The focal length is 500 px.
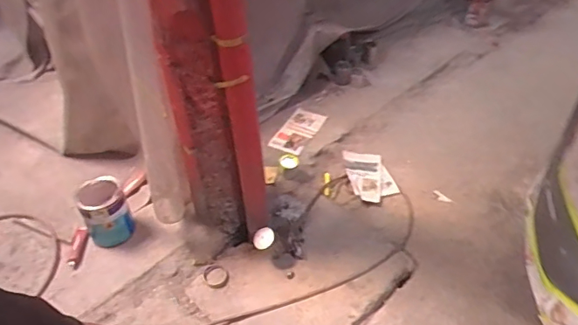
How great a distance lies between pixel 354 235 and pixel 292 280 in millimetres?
294

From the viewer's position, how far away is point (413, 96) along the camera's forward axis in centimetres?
232.0

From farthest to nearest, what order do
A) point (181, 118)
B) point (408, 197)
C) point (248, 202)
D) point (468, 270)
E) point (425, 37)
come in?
point (425, 37) → point (408, 197) → point (468, 270) → point (248, 202) → point (181, 118)

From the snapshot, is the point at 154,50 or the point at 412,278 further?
the point at 412,278

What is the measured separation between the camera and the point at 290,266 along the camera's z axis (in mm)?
1651

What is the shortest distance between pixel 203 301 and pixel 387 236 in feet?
2.224

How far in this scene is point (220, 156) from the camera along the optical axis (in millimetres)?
1419

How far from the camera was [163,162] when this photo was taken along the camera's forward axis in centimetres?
161.9

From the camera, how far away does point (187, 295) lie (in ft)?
5.128

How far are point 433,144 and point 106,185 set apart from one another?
51.85 inches

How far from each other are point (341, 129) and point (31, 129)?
117.7 cm

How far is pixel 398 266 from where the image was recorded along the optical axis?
1.691 metres

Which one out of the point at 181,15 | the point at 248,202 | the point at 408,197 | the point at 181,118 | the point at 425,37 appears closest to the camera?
the point at 181,15

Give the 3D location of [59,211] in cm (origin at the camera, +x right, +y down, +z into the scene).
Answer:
(-72.6, 15.6, 159.2)

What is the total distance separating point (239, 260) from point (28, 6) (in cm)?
105.7

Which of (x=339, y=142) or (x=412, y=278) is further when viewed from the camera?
(x=339, y=142)

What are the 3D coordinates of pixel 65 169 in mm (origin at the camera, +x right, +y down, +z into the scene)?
(-777, 23, 1743)

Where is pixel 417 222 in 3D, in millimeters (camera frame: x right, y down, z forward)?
(469, 218, 1831)

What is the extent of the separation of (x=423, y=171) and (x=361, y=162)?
0.254 m

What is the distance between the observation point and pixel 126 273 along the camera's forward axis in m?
1.655

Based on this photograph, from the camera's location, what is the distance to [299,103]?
207.9 cm

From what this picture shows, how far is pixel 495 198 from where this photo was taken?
1915 mm

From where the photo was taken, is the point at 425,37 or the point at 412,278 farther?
the point at 425,37
